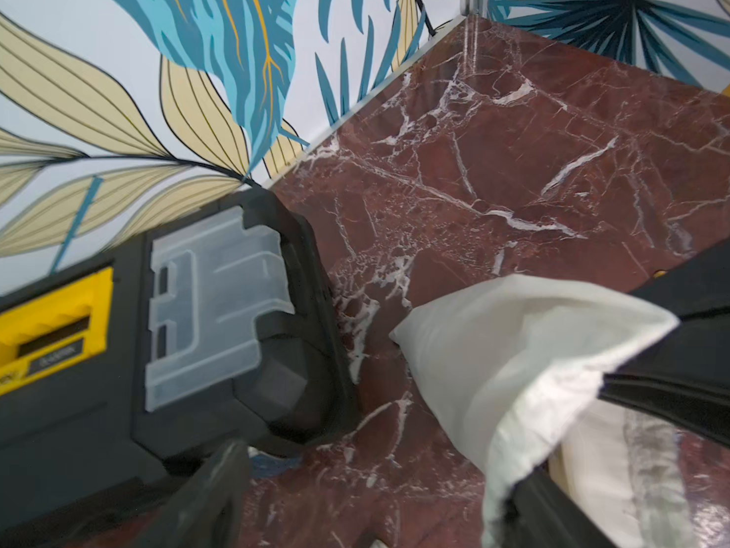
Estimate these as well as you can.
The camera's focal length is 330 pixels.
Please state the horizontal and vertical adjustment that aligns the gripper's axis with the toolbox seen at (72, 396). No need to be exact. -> 0.20 m left, 0.09 m down
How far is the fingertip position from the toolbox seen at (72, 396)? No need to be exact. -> 0.25 m
